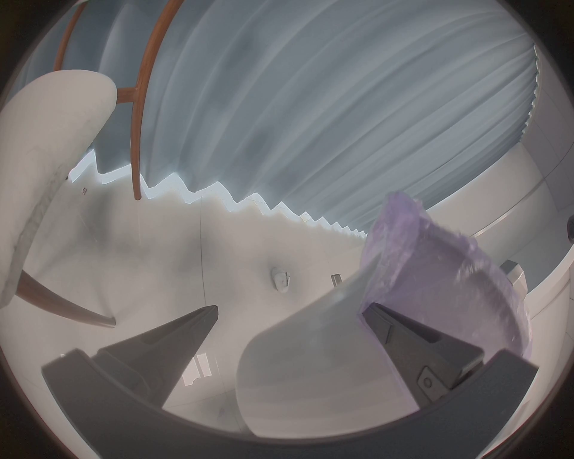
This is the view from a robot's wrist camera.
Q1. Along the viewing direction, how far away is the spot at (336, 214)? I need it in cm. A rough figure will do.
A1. About 111 centimeters.

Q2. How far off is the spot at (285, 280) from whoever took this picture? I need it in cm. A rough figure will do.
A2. Depth: 65 centimeters.

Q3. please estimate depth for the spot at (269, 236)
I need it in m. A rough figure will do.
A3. About 0.76 meters from the camera.

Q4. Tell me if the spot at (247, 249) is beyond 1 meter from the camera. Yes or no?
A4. no

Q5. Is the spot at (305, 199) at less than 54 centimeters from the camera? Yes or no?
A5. no

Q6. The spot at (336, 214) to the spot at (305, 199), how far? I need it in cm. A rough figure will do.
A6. About 37 centimeters apart.

